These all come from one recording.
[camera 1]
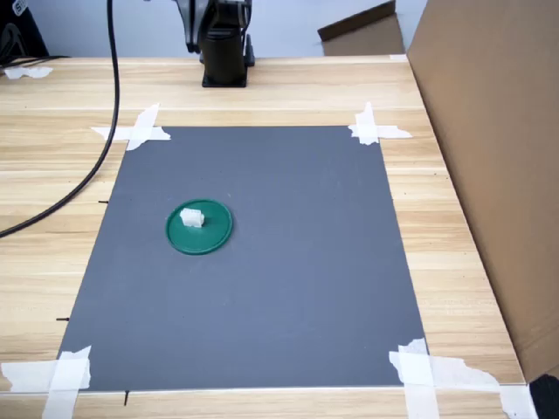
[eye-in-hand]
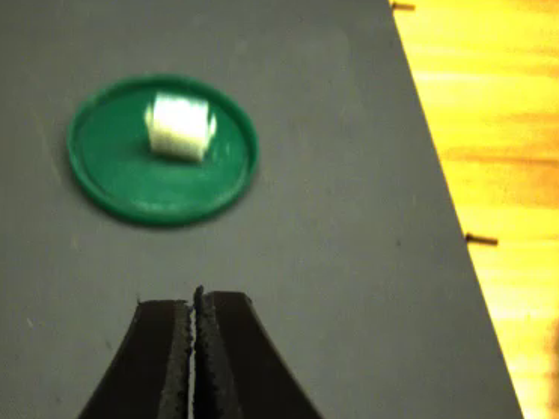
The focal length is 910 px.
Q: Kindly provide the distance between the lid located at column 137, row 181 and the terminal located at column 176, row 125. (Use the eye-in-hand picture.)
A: about 1.2 inches
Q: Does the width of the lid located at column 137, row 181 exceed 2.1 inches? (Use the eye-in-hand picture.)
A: yes
